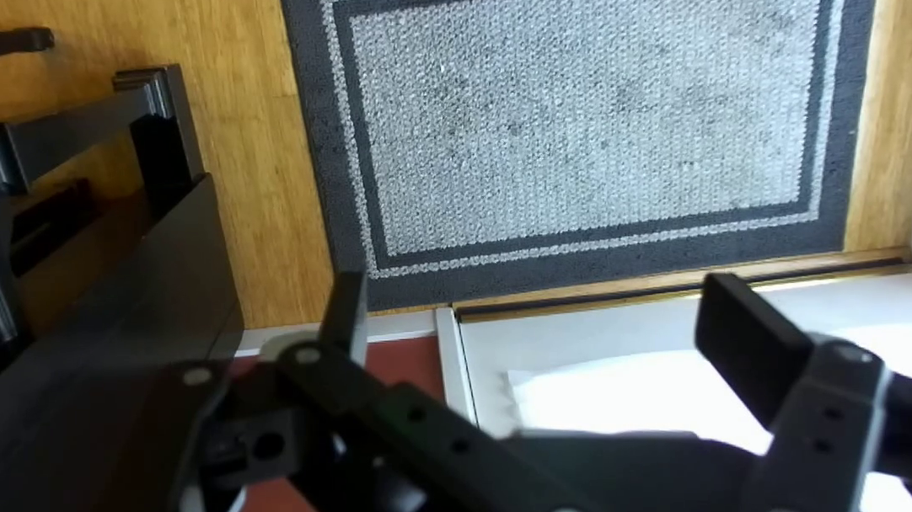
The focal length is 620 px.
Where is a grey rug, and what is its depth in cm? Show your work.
Position in the image: (591, 109)
Edges: (306, 133), (865, 68)
Size in the image = √((865 − 306)² + (133 − 68)²) = 563 px
Real size ≈ 121.6 cm
Distance from the camera = focal length × real size ÷ size in the image = 620 × 121.6 ÷ 563 = 133.9 cm
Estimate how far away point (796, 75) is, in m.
1.336
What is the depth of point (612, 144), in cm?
137.5
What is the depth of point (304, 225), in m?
1.427
